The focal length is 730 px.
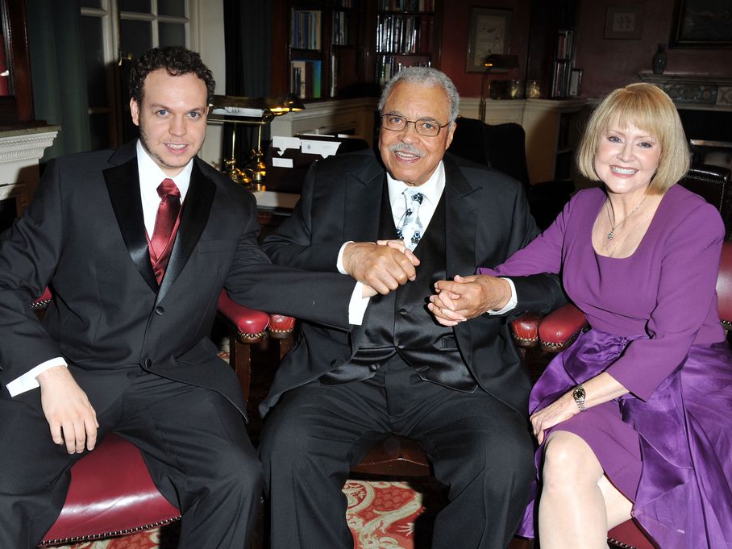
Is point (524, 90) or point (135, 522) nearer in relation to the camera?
point (135, 522)

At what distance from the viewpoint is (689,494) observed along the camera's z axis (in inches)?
62.0

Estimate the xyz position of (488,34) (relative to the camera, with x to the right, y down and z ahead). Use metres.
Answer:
(1.36, -2.65, 8.13)

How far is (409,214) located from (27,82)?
1.57 m

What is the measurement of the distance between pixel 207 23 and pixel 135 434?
11.9 feet

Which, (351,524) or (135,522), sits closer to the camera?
(135,522)

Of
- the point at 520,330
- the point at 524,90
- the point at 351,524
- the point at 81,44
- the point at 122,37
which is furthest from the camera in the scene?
the point at 524,90

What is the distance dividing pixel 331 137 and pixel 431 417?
192 cm

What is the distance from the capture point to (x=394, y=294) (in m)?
1.96

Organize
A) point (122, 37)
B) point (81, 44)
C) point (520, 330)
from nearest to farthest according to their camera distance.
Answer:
point (520, 330) < point (81, 44) < point (122, 37)

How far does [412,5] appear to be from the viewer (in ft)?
24.4

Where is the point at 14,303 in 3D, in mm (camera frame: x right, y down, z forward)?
(-817, 68, 1700)

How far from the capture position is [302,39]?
236 inches

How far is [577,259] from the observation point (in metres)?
1.99

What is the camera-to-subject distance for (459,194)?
2058 millimetres

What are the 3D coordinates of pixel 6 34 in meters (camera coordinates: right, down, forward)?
(-1.26, -0.84, 2.56)

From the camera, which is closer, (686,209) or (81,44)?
(686,209)

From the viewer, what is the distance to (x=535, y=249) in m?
2.05

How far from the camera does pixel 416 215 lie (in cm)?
206

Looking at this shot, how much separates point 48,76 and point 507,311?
2.28 meters

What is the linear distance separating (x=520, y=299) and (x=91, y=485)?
44.7 inches

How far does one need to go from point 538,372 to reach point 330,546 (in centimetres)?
197

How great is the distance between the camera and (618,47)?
832 cm
